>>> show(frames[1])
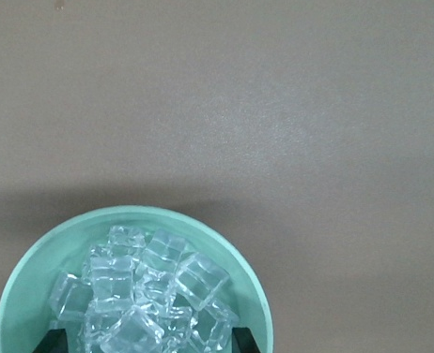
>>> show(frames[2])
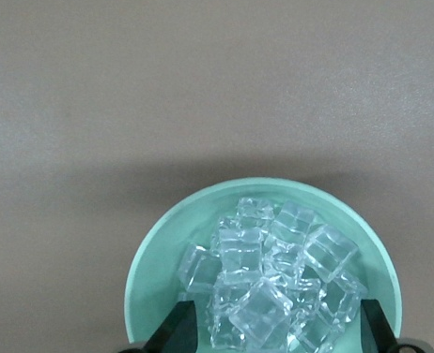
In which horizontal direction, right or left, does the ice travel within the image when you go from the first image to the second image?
Right.
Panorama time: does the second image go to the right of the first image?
No.
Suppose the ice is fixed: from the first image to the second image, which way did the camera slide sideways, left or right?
Left.
